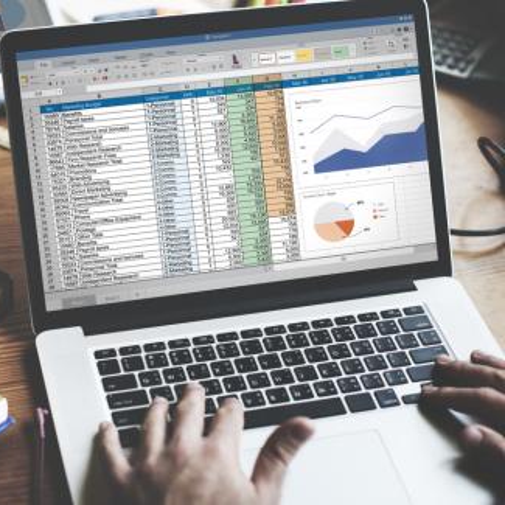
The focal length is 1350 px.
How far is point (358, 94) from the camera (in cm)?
113.1
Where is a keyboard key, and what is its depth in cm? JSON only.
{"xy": [292, 412], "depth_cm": 103.7}
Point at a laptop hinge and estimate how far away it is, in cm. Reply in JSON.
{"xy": [254, 305], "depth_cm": 111.6}
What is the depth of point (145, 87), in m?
1.10
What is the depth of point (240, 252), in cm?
111.9
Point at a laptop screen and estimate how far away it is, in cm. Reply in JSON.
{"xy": [226, 159], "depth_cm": 111.9}
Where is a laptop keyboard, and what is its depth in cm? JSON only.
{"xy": [278, 369], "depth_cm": 106.4}
